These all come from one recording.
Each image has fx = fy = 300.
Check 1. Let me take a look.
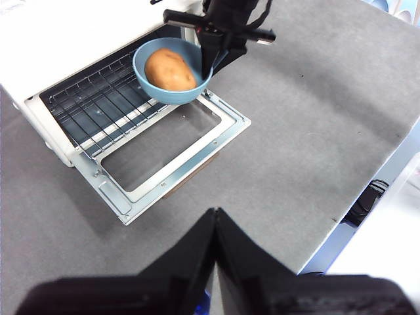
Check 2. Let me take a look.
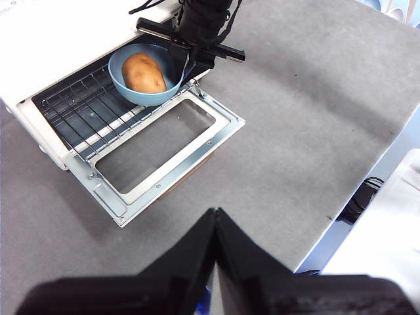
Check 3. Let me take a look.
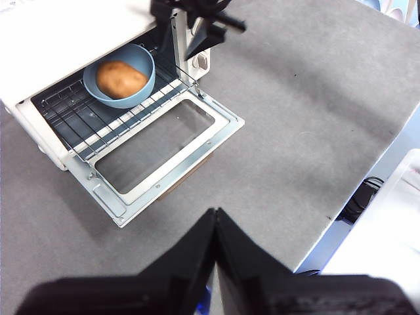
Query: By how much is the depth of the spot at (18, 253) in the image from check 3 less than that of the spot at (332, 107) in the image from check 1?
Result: 171 mm
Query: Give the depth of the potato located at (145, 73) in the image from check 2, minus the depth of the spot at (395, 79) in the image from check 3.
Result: -198 mm
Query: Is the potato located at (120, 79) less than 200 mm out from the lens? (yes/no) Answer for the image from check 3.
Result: no
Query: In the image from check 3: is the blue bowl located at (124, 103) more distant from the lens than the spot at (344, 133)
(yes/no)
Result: no
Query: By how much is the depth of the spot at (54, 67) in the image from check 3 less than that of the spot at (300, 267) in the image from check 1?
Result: 78 mm
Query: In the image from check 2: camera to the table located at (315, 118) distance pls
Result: 634 mm
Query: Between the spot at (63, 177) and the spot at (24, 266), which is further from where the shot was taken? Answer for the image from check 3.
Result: the spot at (63, 177)
